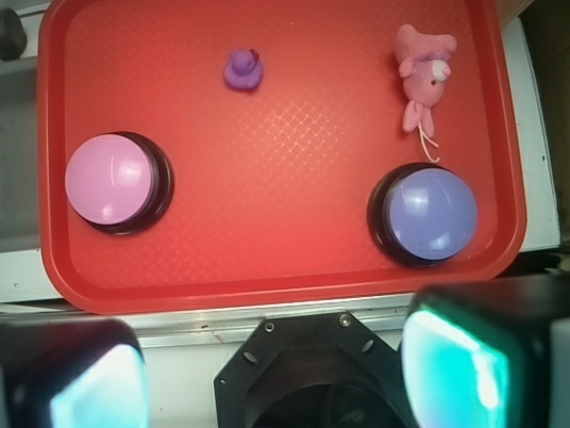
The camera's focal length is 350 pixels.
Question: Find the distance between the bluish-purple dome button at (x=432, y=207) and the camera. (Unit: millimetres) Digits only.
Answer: 272

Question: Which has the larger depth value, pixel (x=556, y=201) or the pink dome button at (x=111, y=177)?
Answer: pixel (x=556, y=201)

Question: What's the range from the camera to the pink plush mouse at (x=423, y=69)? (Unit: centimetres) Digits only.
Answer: 28.4

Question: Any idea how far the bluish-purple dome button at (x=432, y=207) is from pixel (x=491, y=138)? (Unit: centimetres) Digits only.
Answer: 10.3

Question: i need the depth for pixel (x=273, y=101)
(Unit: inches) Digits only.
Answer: 12.1

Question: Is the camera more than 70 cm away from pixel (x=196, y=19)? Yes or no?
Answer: No

